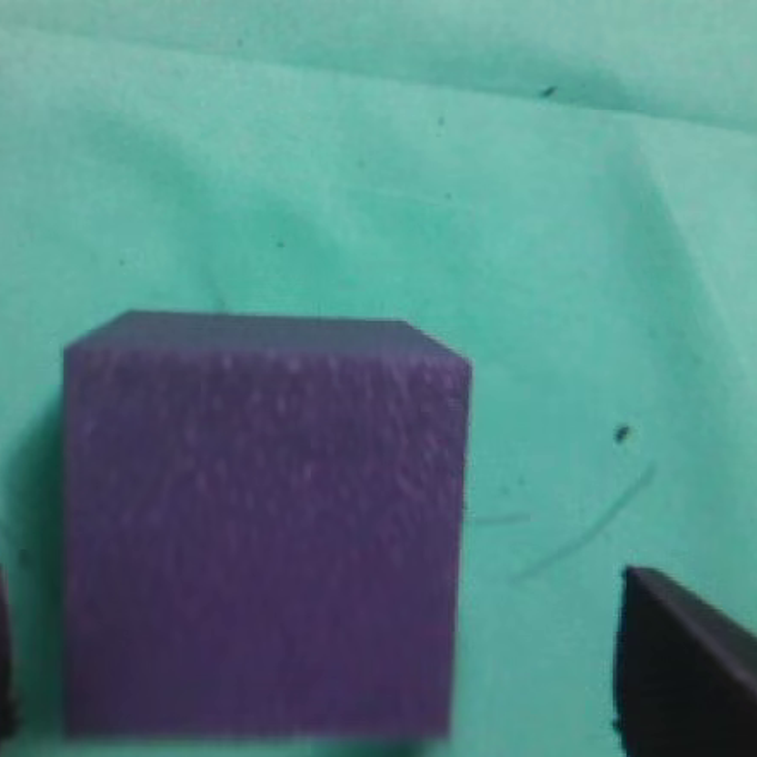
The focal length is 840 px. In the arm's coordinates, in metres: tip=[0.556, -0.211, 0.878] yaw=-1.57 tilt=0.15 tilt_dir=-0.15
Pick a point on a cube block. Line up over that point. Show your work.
Cube block: at (265, 546)
Where the gripper would land: (306, 557)
Error right in the picture ≈ -0.006 m
Error up in the picture ≈ 0.002 m
Picture right, in the arm's axes = (cos(yaw), sin(yaw)) = (cos(-1.57), sin(-1.57)) = (0.001, -1.000)
Picture up, in the arm's axes = (-sin(yaw), cos(yaw)) = (1.000, 0.001)
Move = error right * picture right + error up * picture up = -0.006 * (0.001, -1.000) + 0.002 * (1.000, 0.001) = (0.002, 0.006) m
Goal = tip + move = (0.556, -0.211) + (0.002, 0.006) = (0.558, -0.205) m
Distance to move = sqrt(0.002^2 + 0.006^2) = 0.006 m
Lined up to begin with (within 0.02 m)? 0.006 < 0.02, so yes
